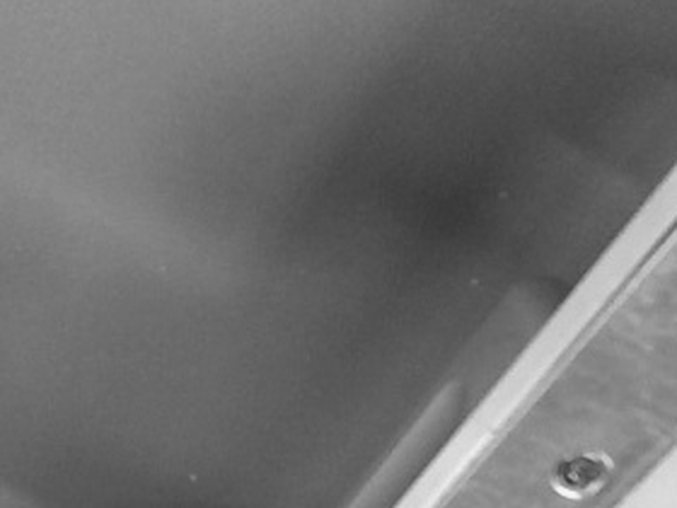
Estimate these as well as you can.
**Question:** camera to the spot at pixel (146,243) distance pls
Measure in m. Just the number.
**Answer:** 0.164

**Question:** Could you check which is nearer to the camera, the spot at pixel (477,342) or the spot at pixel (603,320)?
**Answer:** spot at pixel (603,320)

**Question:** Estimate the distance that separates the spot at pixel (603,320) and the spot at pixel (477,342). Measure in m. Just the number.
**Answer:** 0.062

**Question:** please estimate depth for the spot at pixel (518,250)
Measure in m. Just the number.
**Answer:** 0.166

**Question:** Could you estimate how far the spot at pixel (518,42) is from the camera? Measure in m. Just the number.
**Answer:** 0.152

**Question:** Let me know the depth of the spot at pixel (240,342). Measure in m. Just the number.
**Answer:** 0.172

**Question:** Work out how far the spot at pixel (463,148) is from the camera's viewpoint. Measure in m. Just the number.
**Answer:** 0.159

